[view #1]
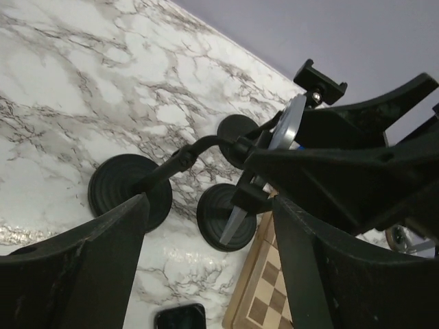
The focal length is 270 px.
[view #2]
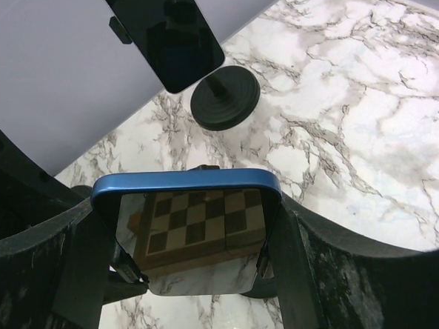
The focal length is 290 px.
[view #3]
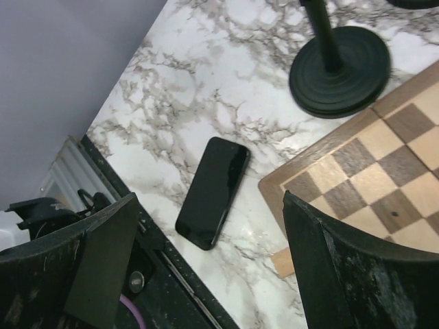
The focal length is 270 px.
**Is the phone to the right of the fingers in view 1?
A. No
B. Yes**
A.

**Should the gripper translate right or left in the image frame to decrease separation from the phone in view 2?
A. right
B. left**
B.

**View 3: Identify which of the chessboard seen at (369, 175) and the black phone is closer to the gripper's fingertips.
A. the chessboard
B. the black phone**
A.

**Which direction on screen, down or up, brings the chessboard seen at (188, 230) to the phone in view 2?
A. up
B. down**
A.

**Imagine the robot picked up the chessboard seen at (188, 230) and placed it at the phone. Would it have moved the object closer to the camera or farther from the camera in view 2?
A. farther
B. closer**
A.

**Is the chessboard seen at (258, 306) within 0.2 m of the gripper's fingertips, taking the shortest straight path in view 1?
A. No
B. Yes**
A.

